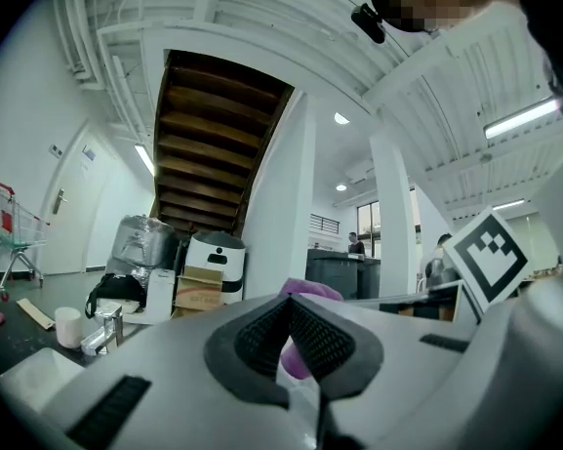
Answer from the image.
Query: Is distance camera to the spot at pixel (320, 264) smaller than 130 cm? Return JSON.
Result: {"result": true}
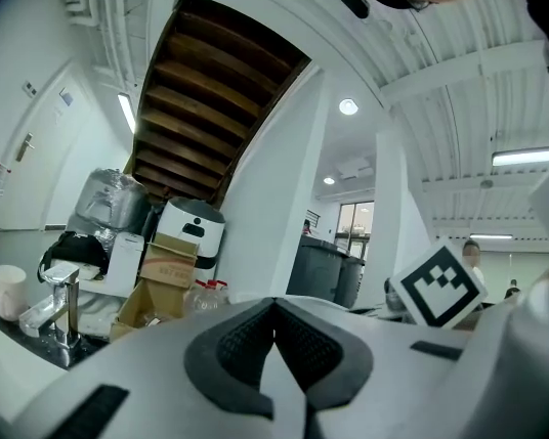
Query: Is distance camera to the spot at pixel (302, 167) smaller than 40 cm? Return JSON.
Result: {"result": false}
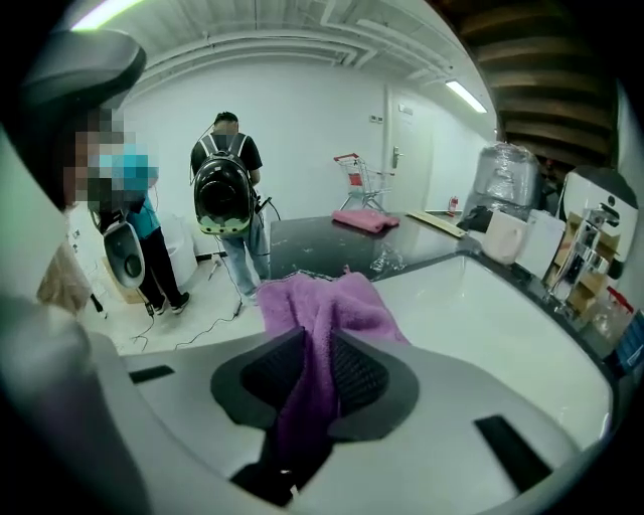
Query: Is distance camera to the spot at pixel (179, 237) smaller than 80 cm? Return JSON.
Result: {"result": false}
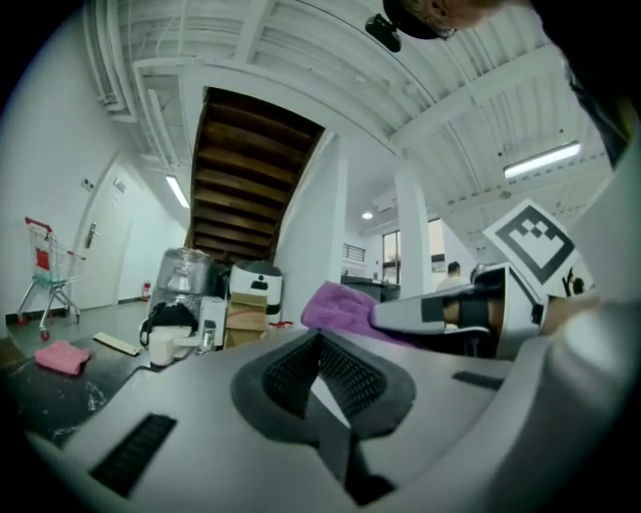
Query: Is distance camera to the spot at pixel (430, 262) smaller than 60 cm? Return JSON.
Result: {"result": false}
